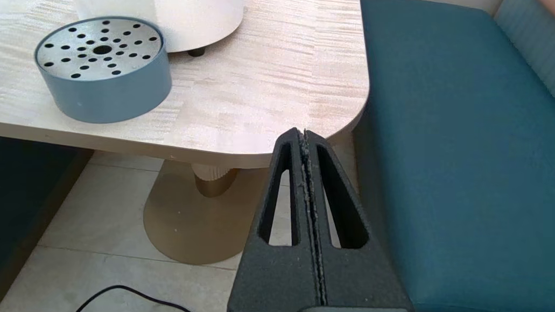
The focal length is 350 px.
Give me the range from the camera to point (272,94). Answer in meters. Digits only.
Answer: 0.368
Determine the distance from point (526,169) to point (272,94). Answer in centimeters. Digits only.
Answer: 63.5
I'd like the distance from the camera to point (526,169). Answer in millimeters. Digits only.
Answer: 723
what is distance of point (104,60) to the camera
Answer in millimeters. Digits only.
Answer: 326
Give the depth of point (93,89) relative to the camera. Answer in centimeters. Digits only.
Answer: 29.9
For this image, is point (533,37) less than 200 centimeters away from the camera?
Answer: yes
